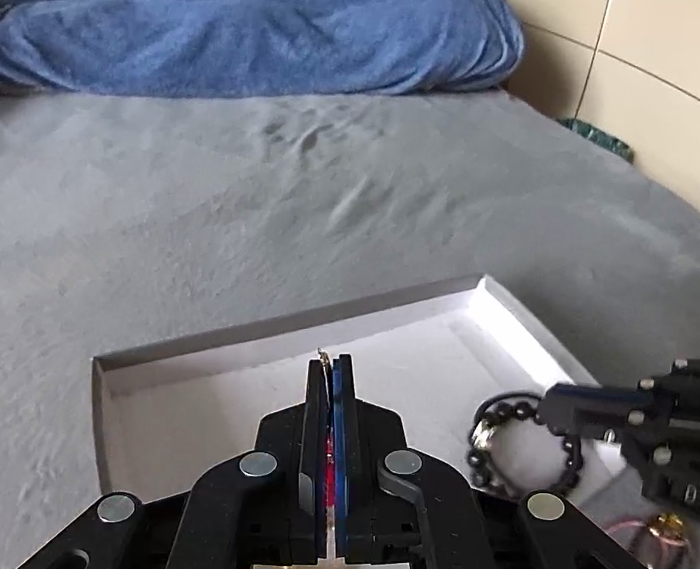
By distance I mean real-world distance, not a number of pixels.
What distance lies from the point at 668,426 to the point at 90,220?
0.47 metres

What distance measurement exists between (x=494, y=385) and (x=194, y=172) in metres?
0.39

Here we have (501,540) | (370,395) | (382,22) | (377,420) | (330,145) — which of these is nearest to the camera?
(501,540)

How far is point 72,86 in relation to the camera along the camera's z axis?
681 millimetres

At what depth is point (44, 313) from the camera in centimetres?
29.4

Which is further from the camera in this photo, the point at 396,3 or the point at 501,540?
the point at 396,3

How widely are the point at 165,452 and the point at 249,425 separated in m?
0.05

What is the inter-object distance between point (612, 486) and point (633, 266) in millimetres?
328

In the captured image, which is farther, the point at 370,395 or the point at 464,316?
the point at 464,316

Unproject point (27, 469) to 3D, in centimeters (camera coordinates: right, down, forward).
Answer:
(-18.3, 11.0, 20.0)

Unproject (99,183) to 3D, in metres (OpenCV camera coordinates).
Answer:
(-0.281, -0.110, 0.449)

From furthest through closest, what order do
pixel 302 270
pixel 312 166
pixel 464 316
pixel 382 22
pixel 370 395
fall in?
1. pixel 382 22
2. pixel 312 166
3. pixel 302 270
4. pixel 464 316
5. pixel 370 395

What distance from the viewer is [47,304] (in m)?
0.30

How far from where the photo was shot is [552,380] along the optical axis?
307 mm

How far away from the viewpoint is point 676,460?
121 mm

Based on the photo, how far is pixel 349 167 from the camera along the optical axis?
56.6 centimetres

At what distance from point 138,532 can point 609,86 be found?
66.11 inches

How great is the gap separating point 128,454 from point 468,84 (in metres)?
1.03

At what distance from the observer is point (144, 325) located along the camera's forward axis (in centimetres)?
31.1

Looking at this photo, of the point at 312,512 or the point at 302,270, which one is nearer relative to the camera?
the point at 312,512

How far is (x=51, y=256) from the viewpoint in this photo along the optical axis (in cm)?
34.5

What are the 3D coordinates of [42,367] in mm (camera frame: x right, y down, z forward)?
(-208, 59, 257)

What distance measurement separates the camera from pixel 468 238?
0.48m
